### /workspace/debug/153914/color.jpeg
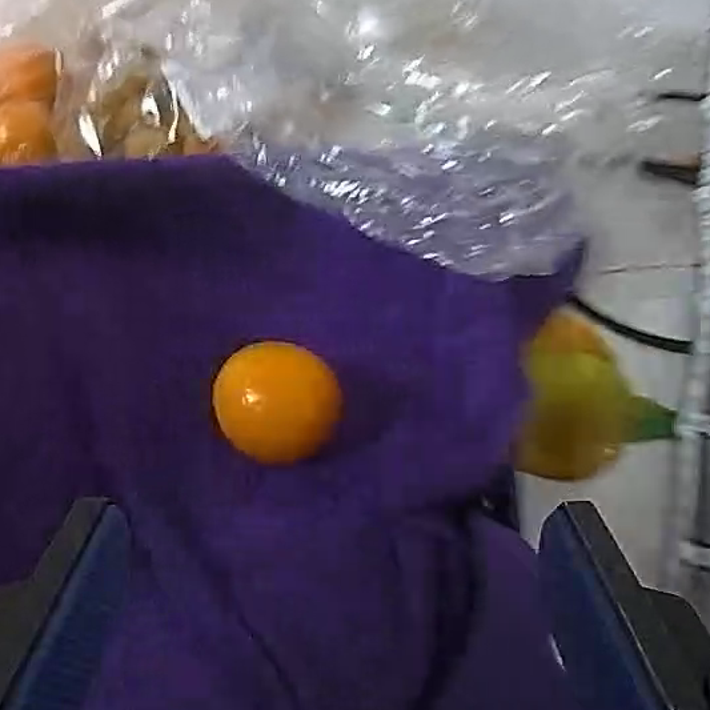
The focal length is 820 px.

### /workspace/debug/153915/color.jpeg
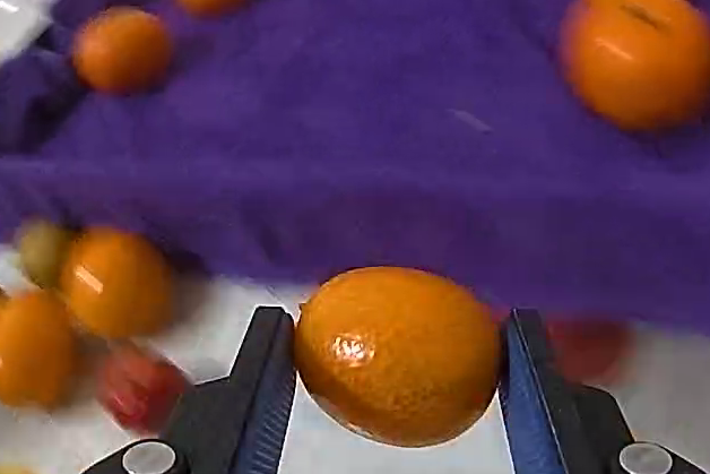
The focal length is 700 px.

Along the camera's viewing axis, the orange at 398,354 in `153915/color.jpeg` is four inches out.
